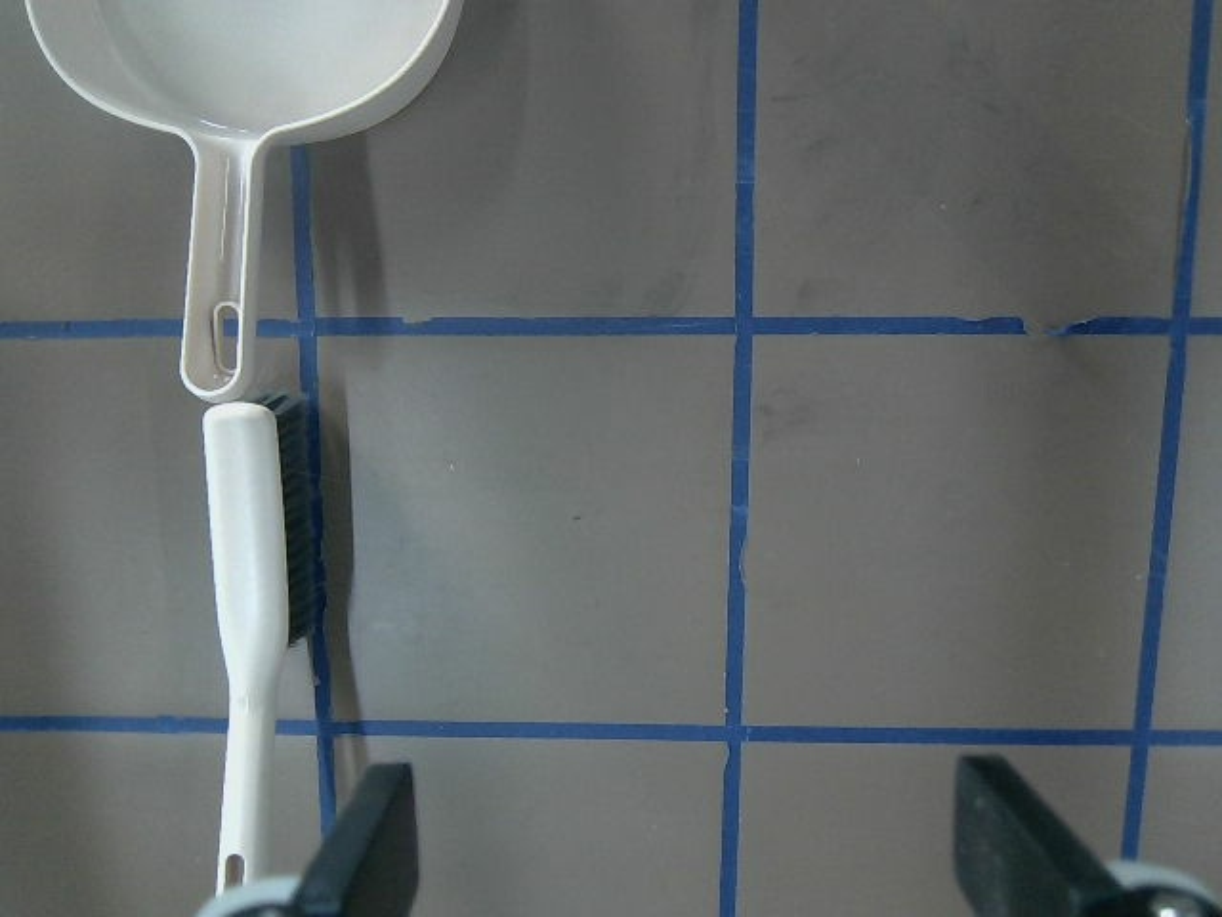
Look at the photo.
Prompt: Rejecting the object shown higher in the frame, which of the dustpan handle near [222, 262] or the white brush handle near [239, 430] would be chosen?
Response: the white brush handle

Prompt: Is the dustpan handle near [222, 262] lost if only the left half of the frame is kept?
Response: no

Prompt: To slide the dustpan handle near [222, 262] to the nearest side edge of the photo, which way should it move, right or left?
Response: left

